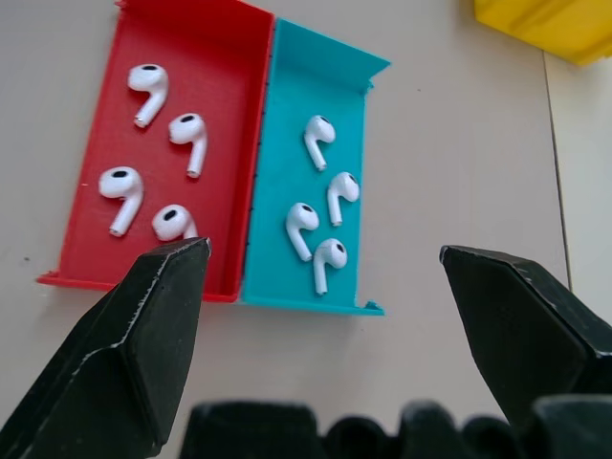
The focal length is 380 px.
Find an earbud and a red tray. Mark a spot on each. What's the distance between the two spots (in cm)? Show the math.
Earbud: at (120, 182), depth ≈ 16.5 cm
Red tray: at (211, 45), depth ≈ 21.0 cm
Difference across the image ≈ 8.7 cm
Depth difference = 21.0 − 16.5 = 4.5 cm
Distance = √(difference across the image² + depth difference²) = √(8.7² + 4.5²) = 9.8 cm
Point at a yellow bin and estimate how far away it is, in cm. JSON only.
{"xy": [572, 29], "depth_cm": 31.1}
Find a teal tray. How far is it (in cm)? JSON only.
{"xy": [319, 76], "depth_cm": 23.4}
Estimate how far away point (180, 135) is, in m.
0.184
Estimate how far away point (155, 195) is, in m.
0.181
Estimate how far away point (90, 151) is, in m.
0.173
